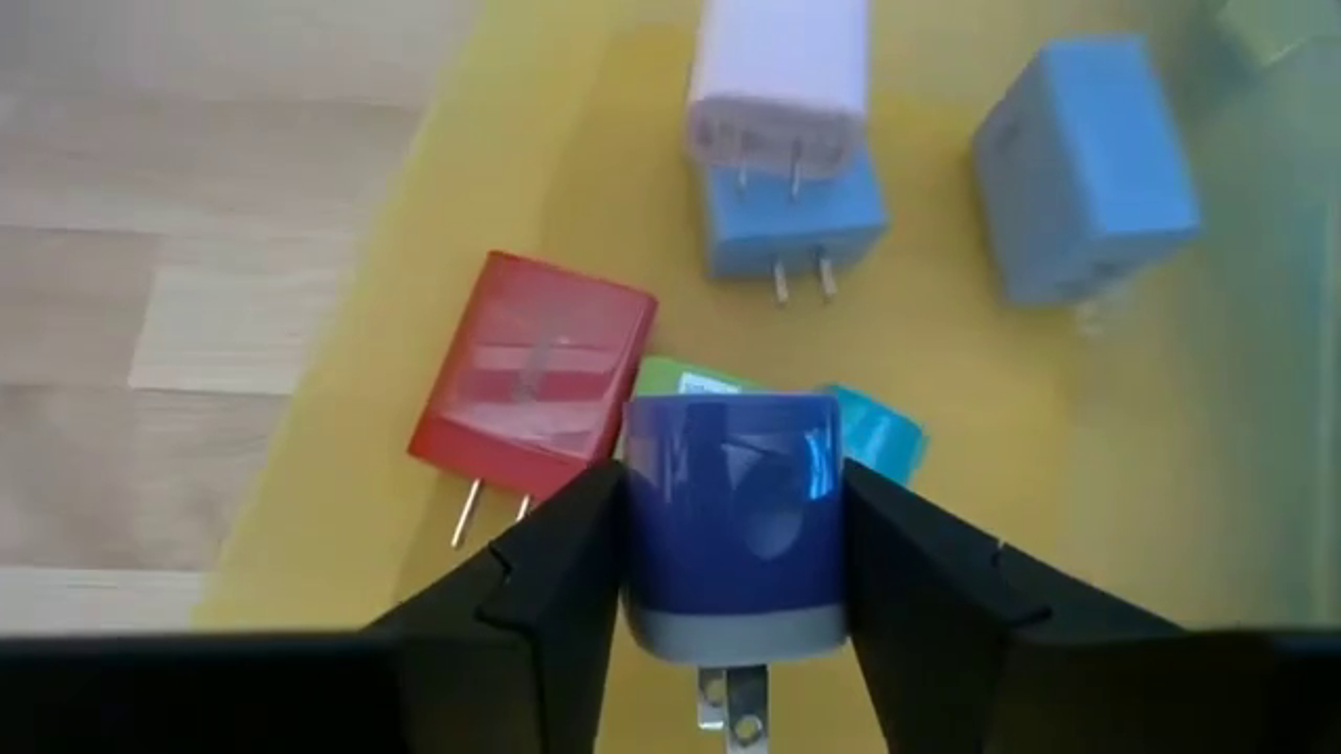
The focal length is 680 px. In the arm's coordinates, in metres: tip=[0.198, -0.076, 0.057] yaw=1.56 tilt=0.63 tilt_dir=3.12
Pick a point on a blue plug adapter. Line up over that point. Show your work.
Blue plug adapter: at (732, 509)
Going straight down, the gripper lands at: (736, 492)
Offset right in the picture ≈ -0.003 m
Offset up in the picture ≈ -0.004 m
Picture right, in the arm's axes = (cos(yaw), sin(yaw)) = (cos(1.56), sin(1.56)) = (0.011, 1.000)
Picture up, in the arm's axes = (-sin(yaw), cos(yaw)) = (-1.000, 0.011)
Move = offset right * picture right + offset up * picture up = -0.003 * (0.011, 1.000) + (-0.004) * (-1.000, 0.011) = (0.004, -0.003) m
New position = tip + move = (0.198, -0.076) + (0.004, -0.003) = (0.202, -0.079) m
Distance to move = sqrt(0.004^2 + (-0.003)^2) = 0.005 m
Lined up already (within 0.02 m)? 0.005 < 0.02, so yes
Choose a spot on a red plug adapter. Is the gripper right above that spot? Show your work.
Red plug adapter: at (535, 388)
Going straight down, the gripper lands at: (736, 492)
Offset right in the picture ≈ -0.041 m
Offset up in the picture ≈ 0.029 m
Picture right, in the arm's axes = (cos(yaw), sin(yaw)) = (cos(1.56), sin(1.56)) = (0.011, 1.000)
Picture up, in the arm's axes = (-sin(yaw), cos(yaw)) = (-1.000, 0.011)
Move = offset right * picture right + offset up * picture up = -0.041 * (0.011, 1.000) + 0.029 * (-1.000, 0.011) = (-0.029, -0.041) m
New position = tip + move = (0.198, -0.076) + (-0.029, -0.041) = (0.169, -0.117) m
Distance to move = sqrt((-0.029)^2 + (-0.041)^2) = 0.050 m
Lined up (within 0.02 m)? 0.050 >= 0.02, so no
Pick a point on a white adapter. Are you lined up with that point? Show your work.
White adapter: at (780, 74)
Going straight down, the gripper lands at: (736, 492)
Offset right in the picture ≈ 0.014 m
Offset up in the picture ≈ 0.095 m
Picture right, in the arm's axes = (cos(yaw), sin(yaw)) = (cos(1.56), sin(1.56)) = (0.011, 1.000)
Picture up, in the arm's axes = (-sin(yaw), cos(yaw)) = (-1.000, 0.011)
Move = offset right * picture right + offset up * picture up = 0.014 * (0.011, 1.000) + 0.095 * (-1.000, 0.011) = (-0.095, 0.015) m
New position = tip + move = (0.198, -0.076) + (-0.095, 0.015) = (0.103, -0.061) m
Distance to move = sqrt((-0.095)^2 + 0.015^2) = 0.096 m
Lined up (within 0.02 m)? 0.096 >= 0.02, so no
